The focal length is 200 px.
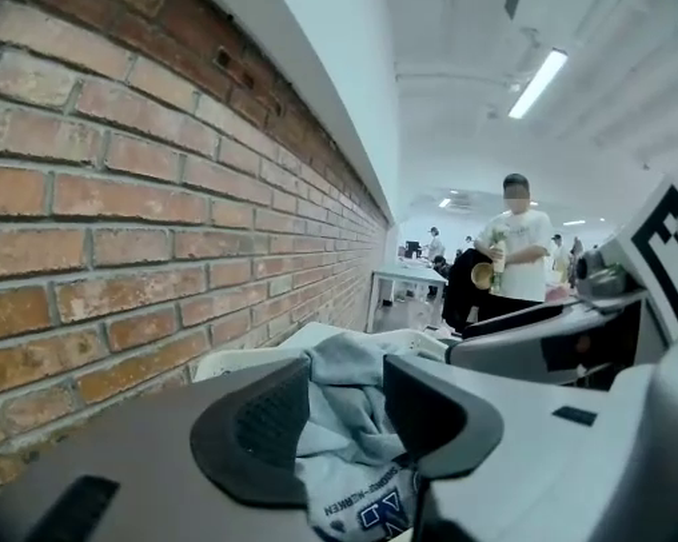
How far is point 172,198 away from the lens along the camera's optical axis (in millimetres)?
242

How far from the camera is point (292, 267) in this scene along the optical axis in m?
0.608

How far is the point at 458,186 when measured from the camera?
269.7 centimetres

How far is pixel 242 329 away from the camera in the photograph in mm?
427

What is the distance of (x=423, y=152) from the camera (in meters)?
2.666

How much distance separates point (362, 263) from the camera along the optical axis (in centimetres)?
160.5

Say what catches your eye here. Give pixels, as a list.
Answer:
- person (519, 250)
- pale grey-blue cotton sweatshirt (353, 469)

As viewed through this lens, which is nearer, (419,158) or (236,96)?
(236,96)

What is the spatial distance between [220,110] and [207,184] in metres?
0.142

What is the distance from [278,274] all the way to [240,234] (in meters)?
0.176

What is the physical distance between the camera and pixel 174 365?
267 millimetres

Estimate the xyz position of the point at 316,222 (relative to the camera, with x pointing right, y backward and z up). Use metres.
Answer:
(-0.082, -0.723, 0.179)

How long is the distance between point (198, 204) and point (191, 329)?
21.3 centimetres

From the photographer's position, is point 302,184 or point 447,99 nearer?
point 302,184

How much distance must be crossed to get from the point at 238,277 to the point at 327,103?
50.2 cm

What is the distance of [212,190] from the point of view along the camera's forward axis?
0.307m

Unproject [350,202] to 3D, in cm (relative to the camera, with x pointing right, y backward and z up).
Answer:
(6.2, -107.8, 38.4)

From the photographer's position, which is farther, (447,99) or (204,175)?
(447,99)
